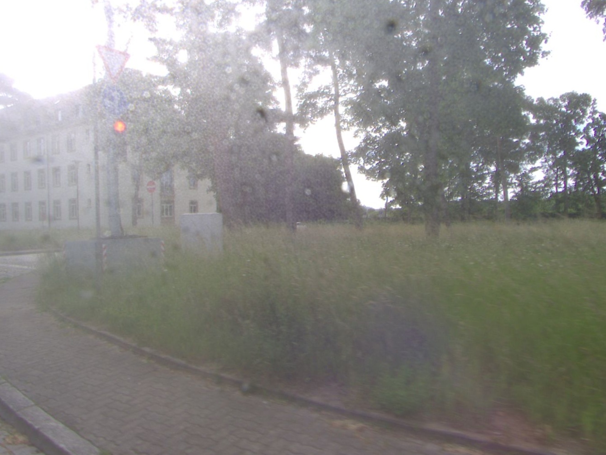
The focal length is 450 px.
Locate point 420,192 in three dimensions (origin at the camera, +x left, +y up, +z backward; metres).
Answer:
(-5.43, 1.54, -20.33)

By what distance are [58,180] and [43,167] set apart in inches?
106

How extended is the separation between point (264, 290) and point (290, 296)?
14.7 inches

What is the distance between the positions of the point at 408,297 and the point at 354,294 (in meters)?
0.70

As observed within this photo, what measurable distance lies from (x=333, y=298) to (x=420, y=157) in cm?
1665

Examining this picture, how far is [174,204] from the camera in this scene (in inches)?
2121

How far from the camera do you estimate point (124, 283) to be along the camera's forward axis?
22.7 feet

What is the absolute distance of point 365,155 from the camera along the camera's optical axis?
714 inches

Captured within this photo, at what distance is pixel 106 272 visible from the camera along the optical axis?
7.28 meters

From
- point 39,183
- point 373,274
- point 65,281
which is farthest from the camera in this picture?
point 39,183

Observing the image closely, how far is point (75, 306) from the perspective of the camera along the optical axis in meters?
6.82

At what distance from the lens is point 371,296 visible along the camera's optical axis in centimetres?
435

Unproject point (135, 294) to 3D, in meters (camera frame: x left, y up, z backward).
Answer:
(2.39, -0.93, -6.45)

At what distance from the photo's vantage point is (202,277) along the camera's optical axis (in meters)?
6.00

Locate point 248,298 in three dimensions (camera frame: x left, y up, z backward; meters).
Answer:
(0.60, -0.75, -4.97)

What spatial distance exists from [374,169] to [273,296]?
14752 millimetres

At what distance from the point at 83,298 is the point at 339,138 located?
29099 millimetres

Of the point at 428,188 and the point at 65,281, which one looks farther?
the point at 428,188

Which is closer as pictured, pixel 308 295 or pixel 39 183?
pixel 308 295

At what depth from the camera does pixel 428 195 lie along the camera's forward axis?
706 inches

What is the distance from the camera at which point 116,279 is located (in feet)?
24.3

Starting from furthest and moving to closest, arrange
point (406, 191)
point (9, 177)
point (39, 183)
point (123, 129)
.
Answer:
point (9, 177) → point (39, 183) → point (406, 191) → point (123, 129)

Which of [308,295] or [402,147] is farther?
[402,147]
